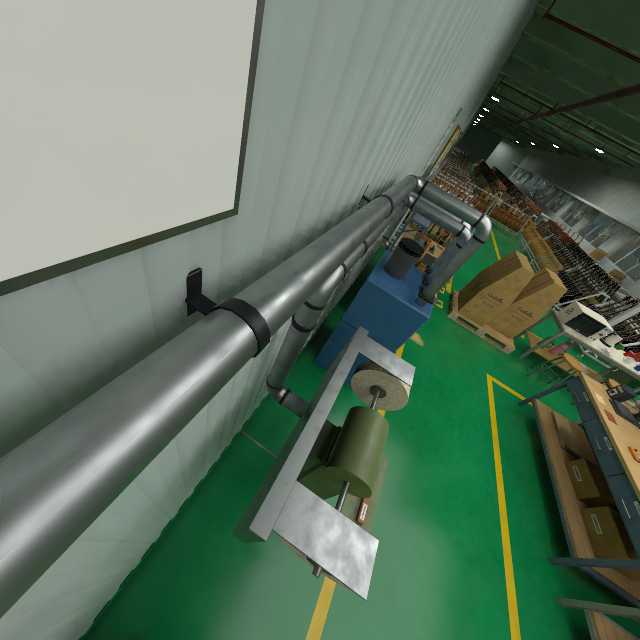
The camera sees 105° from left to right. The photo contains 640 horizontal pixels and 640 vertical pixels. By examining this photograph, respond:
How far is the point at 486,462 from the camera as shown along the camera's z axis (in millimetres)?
2588

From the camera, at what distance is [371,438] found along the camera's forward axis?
1105mm

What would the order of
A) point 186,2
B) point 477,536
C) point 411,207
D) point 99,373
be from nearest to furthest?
point 186,2
point 99,373
point 411,207
point 477,536

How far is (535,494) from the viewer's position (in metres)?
2.55

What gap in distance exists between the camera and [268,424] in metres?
2.05

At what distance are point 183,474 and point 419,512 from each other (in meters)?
1.98

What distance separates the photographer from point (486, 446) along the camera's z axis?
272.7 centimetres

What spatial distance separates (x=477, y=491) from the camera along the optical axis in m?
2.33

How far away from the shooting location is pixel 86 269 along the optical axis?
0.672 feet

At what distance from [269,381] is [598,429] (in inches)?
129.80

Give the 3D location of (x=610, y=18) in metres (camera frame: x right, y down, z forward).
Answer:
(4.436, -4.604, 3.724)

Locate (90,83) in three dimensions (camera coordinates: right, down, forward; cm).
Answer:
(-12.9, -13.2, 13.7)

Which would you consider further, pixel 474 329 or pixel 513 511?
pixel 474 329

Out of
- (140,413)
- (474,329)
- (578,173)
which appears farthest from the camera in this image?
(578,173)

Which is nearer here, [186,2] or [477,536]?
[186,2]

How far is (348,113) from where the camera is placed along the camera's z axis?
17.87 inches

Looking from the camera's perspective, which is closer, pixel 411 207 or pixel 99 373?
pixel 99 373

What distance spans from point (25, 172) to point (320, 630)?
2.29 metres

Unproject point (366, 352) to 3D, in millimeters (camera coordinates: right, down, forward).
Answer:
(246, 172, 1290)

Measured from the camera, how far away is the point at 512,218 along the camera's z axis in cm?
1058.3

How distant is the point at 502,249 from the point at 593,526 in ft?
29.54

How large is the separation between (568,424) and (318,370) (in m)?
3.24

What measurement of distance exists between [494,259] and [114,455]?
31.304 feet
